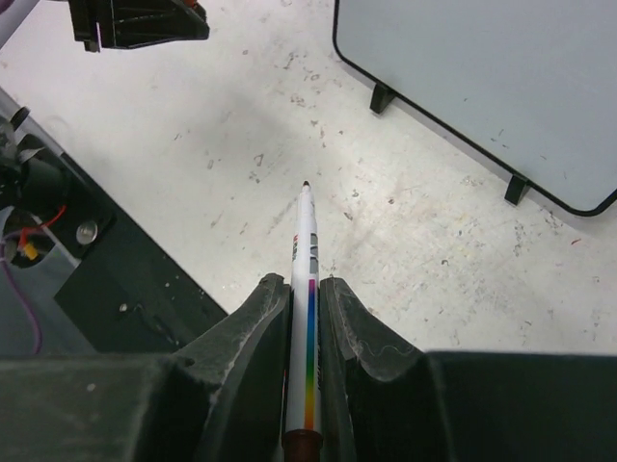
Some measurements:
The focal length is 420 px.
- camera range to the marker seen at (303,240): 16.4 centimeters
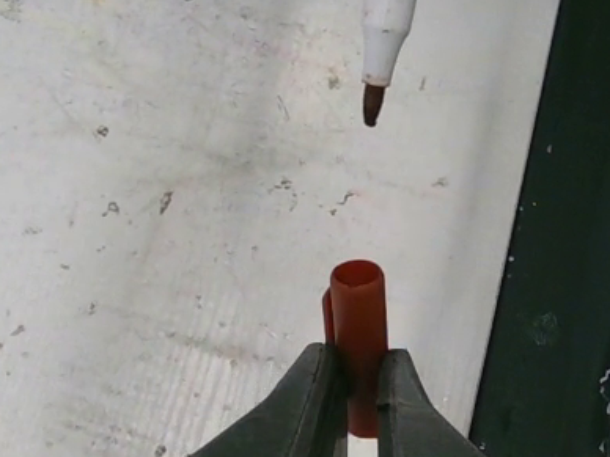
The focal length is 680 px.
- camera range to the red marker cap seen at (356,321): 13.3 centimeters
